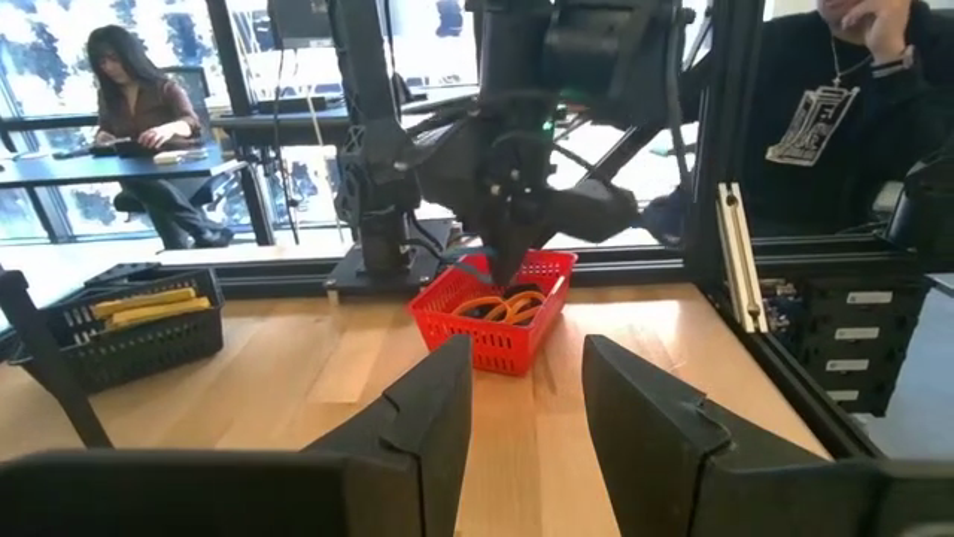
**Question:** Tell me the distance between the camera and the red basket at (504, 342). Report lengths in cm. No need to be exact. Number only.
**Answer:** 38

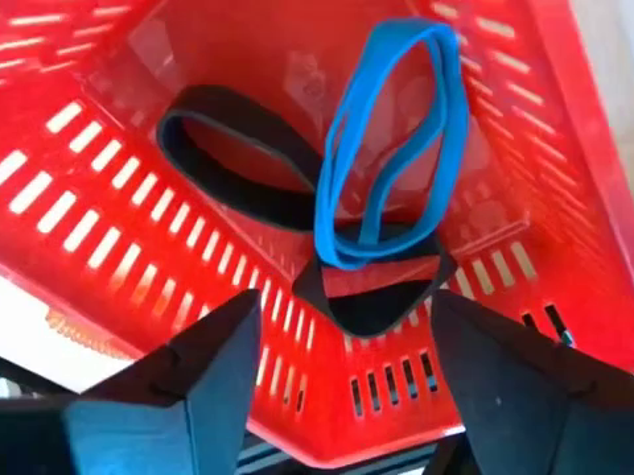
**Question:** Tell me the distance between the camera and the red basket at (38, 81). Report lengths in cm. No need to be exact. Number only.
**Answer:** 10

